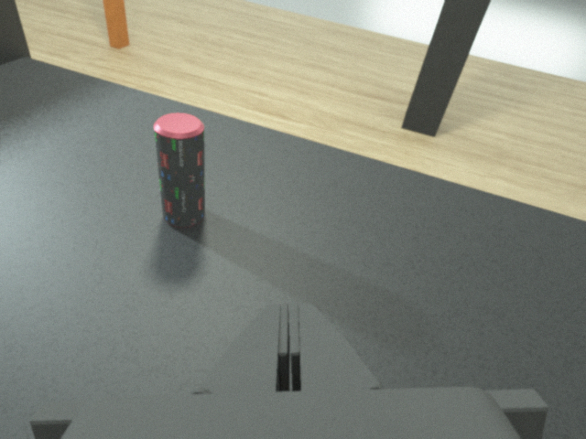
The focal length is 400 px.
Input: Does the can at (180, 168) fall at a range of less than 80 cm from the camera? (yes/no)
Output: yes
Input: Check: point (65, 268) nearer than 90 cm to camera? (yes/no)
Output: yes
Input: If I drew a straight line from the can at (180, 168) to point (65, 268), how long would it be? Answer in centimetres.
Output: 16.4
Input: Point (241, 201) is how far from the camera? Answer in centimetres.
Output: 55.7
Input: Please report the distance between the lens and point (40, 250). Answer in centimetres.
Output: 44.4
